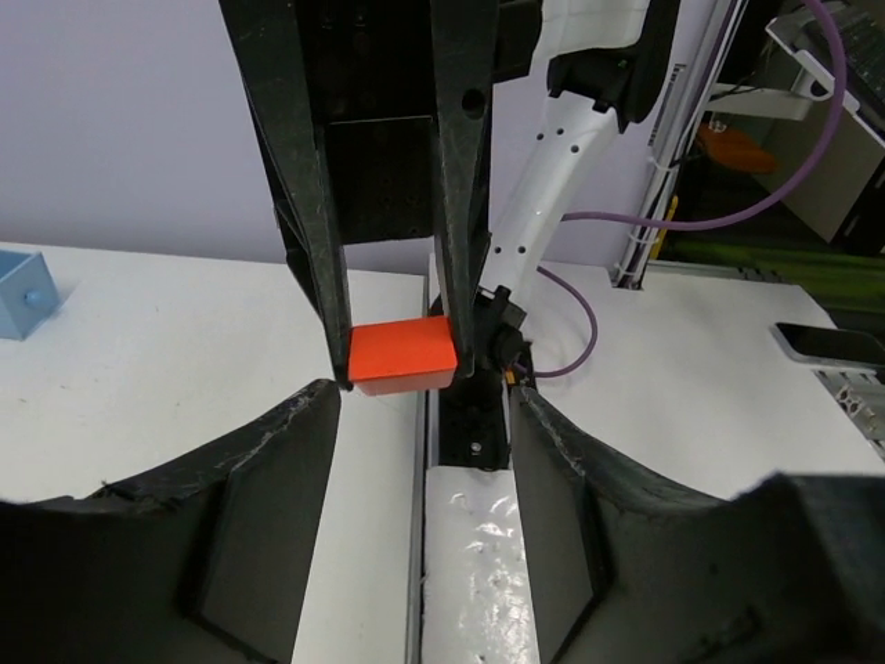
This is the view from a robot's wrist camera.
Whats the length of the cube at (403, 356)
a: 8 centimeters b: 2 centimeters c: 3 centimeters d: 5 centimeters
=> c
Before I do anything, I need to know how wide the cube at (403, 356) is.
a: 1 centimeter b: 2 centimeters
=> b
